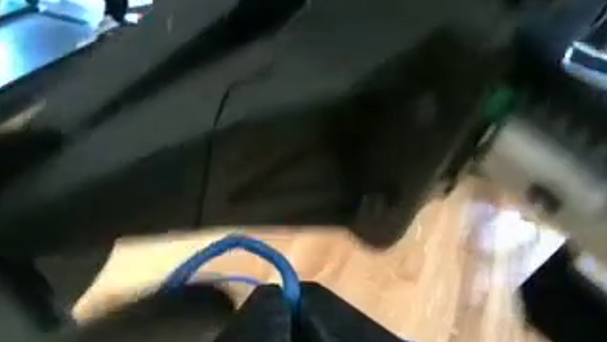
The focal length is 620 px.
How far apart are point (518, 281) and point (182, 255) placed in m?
0.232

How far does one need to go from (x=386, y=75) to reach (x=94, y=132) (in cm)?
4.6

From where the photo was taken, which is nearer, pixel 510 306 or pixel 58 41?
pixel 510 306

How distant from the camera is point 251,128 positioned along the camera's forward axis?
97 mm

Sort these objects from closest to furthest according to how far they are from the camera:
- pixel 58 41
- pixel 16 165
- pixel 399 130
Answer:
pixel 16 165 → pixel 399 130 → pixel 58 41

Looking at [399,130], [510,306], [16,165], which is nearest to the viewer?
[16,165]

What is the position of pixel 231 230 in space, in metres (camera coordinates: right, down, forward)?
(-0.013, 0.011, 0.113)

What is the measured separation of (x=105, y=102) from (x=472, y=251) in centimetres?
40.7

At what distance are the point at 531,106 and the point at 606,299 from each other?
0.040m

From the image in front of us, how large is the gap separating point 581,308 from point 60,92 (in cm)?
10.3

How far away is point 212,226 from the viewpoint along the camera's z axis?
0.357 feet

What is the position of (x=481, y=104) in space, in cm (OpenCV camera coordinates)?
(2.8, -1.0, 10.4)

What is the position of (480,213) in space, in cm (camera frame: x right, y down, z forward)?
(13.8, 3.4, 51.4)

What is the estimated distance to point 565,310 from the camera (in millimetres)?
126

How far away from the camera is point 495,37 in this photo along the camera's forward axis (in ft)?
0.313

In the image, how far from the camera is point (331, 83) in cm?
9.9

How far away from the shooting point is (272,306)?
0.298 feet

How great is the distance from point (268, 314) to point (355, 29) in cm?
4.6

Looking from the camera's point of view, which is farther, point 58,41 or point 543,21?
point 58,41

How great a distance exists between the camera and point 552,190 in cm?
11.2

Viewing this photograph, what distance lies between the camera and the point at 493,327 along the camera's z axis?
39.8cm

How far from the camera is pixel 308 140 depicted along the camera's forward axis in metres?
0.106

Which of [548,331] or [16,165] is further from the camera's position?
[548,331]
